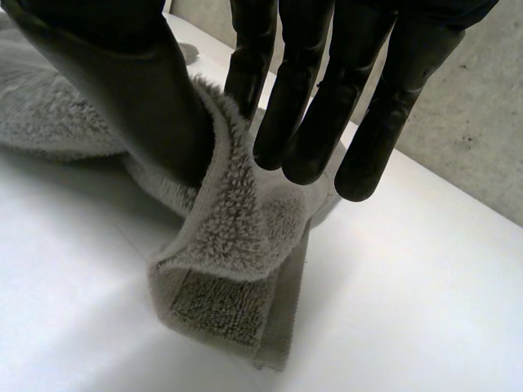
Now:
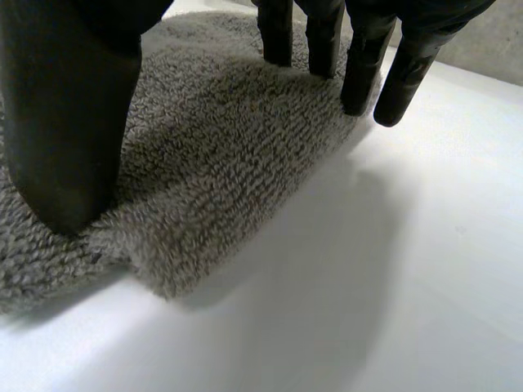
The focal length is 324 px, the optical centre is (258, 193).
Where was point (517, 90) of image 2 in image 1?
[408, 163]
